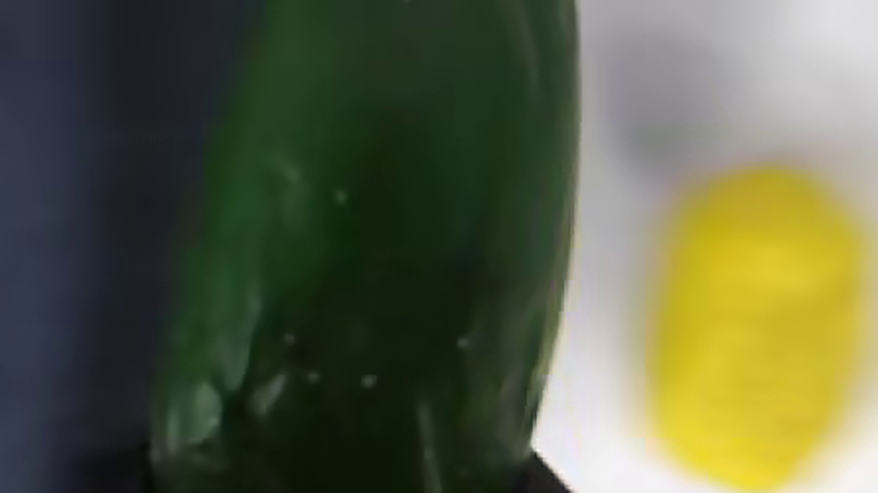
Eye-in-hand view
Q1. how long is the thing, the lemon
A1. It measures roughly 6.8 centimeters.

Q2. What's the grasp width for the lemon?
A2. Probably around 3.9 centimeters.

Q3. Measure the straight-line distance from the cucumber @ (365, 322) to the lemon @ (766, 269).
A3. Roughly 12.5 centimeters in a straight line.

